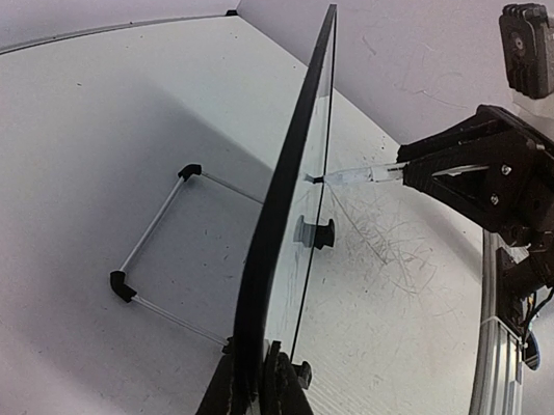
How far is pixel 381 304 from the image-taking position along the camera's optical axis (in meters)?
0.383

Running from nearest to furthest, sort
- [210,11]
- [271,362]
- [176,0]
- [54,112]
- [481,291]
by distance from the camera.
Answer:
[271,362] → [54,112] → [481,291] → [176,0] → [210,11]

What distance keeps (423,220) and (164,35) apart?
523 millimetres

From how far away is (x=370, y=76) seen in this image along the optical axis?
2.247 ft

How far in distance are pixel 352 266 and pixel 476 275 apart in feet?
0.979

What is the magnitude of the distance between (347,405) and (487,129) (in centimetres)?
25.2

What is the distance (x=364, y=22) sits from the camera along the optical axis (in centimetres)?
64.0

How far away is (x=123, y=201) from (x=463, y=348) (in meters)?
0.448

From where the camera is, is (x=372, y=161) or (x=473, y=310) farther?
(x=372, y=161)

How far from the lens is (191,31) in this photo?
565 mm

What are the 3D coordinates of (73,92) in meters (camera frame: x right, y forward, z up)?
(-0.232, 0.342, 0.129)

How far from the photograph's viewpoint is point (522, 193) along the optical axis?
7.28 inches

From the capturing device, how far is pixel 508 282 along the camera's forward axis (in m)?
0.526

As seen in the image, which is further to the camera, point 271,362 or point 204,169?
point 204,169

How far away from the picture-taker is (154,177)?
331mm

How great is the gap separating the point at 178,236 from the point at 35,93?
0.756ft

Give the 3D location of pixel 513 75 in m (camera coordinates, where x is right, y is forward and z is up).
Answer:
(0.148, 0.174, 0.078)

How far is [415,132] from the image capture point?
2.266 feet

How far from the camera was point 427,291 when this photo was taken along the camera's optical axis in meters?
0.441

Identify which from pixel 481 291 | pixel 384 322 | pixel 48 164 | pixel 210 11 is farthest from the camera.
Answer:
pixel 210 11

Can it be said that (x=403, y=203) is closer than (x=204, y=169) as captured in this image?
No

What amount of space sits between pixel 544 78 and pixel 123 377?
32.5 cm

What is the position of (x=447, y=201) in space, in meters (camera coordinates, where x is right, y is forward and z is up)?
(0.107, 0.205, 0.002)
